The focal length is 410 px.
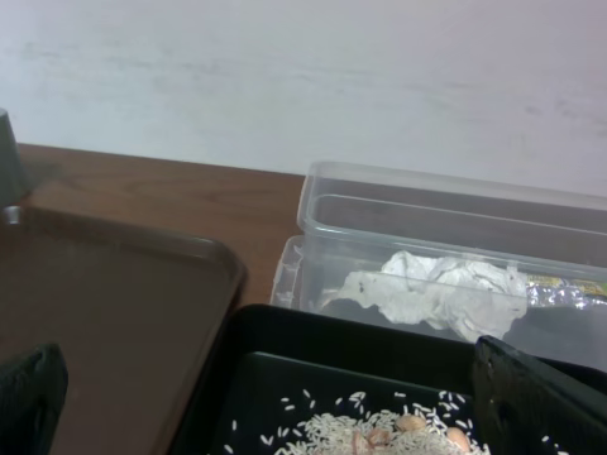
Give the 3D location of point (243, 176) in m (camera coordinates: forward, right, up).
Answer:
(0.596, -0.089, 0.075)

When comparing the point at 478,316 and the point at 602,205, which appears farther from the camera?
the point at 602,205

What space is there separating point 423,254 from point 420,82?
269 millimetres

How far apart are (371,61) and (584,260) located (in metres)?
0.332

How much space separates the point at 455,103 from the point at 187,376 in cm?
48.5

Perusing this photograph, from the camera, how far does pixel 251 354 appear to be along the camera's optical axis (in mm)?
311

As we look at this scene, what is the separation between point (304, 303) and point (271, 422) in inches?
4.54

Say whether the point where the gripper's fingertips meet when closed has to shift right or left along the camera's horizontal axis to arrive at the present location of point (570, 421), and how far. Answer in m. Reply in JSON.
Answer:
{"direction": "right", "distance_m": 0.053}

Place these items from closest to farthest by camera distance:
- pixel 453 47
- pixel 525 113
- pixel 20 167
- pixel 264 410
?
pixel 264 410
pixel 20 167
pixel 453 47
pixel 525 113

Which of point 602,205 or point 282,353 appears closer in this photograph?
point 282,353

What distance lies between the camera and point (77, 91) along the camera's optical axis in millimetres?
571

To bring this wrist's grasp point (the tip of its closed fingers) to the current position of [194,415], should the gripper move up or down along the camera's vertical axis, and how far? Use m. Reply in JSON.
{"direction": "down", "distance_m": 0.078}

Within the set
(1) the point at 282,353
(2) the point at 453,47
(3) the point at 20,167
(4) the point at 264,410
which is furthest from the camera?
(2) the point at 453,47

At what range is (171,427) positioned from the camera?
249 mm

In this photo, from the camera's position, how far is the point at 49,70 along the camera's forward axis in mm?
557

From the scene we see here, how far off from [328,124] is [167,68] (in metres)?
0.238

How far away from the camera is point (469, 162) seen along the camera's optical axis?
60.8 cm

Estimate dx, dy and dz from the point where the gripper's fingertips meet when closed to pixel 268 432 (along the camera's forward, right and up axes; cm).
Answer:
(16.5, -1.2, -9.6)

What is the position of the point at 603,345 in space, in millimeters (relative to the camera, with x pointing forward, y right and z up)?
(359, 242, -96)

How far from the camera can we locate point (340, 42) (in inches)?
21.05

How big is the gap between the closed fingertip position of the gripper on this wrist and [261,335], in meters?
0.220

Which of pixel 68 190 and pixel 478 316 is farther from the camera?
pixel 68 190

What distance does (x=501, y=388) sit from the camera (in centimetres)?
8.8

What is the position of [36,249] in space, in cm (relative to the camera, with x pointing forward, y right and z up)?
(38.1, -26.6, -2.2)

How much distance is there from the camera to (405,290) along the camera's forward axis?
37.3 centimetres

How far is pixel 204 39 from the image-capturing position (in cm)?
53.5

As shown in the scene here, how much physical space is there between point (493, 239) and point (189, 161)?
0.429 meters
